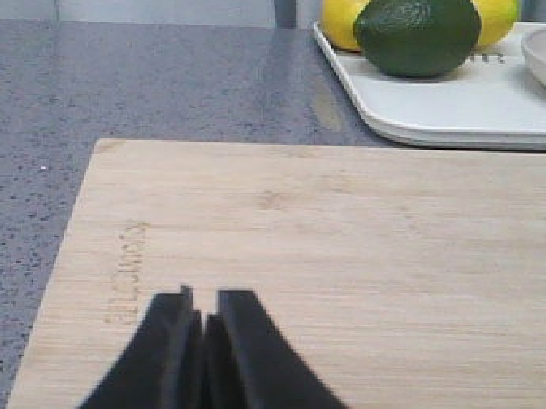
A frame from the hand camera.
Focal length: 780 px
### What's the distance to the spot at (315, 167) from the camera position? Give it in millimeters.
365 mm

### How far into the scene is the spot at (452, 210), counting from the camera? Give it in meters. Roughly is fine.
0.34 m

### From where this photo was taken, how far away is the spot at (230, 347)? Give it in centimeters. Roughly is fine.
10 cm

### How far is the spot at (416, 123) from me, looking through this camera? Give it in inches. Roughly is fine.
19 in

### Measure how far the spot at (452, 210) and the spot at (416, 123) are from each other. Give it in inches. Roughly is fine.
6 in

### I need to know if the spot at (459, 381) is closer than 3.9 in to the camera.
No

